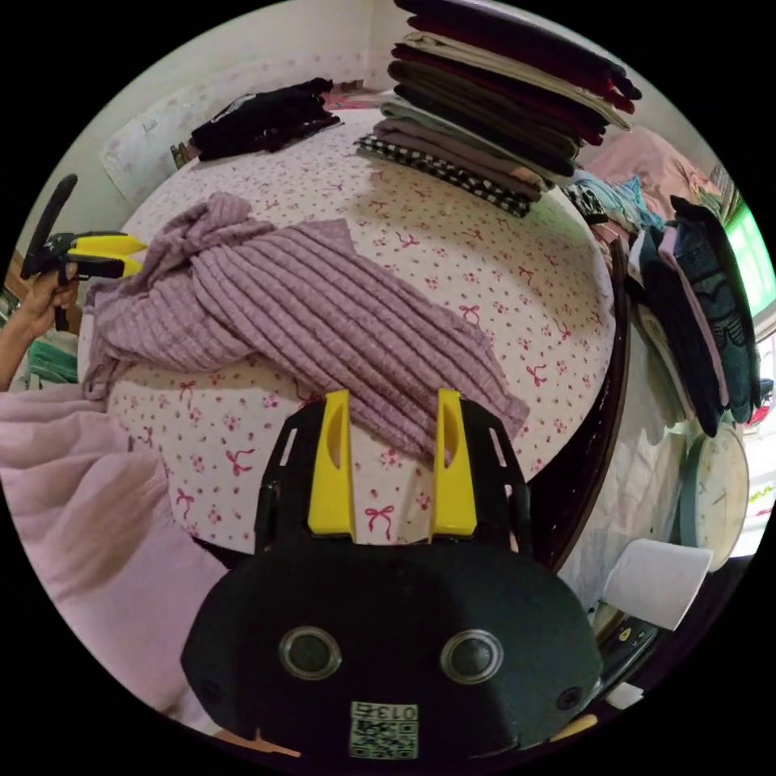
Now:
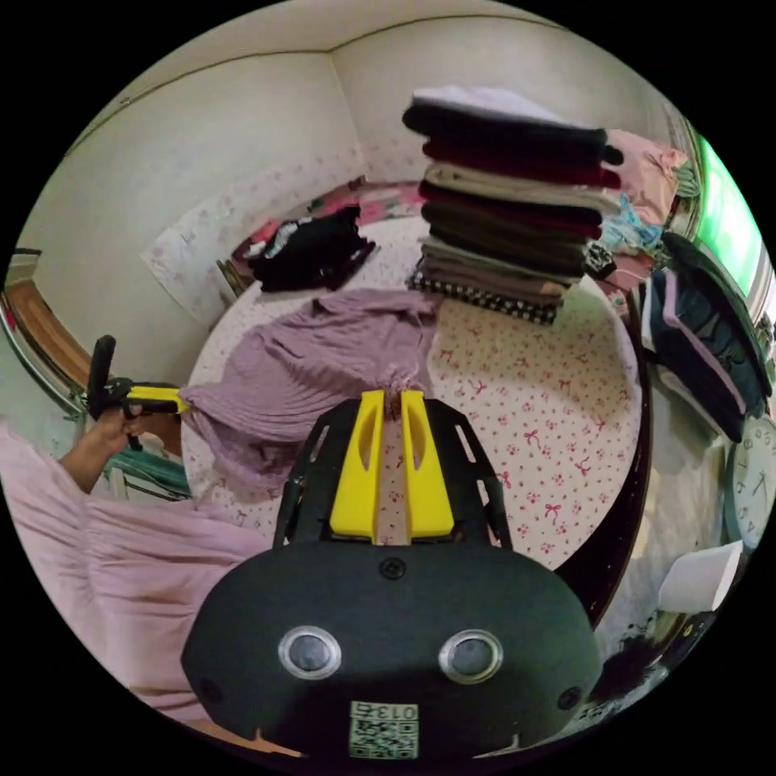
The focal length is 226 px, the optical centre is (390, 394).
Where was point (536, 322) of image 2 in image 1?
[502, 207]
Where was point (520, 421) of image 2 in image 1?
[456, 290]
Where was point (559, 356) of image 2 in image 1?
[524, 245]
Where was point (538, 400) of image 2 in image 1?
[487, 275]
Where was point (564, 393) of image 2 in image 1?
[523, 280]
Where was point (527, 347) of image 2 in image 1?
[485, 223]
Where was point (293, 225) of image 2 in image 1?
[252, 95]
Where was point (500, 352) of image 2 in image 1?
[448, 217]
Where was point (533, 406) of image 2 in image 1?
[478, 279]
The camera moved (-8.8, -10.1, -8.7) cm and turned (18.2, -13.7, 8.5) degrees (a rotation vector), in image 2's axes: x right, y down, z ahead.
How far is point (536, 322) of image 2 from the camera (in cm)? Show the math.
In image 1: (502, 207)
Lens distortion: too large to triangulate
Estimated depth ≈ 41.8 cm
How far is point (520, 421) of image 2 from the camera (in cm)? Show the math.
In image 1: (456, 290)
Lens distortion: too large to triangulate
Estimated depth ≈ 32.7 cm
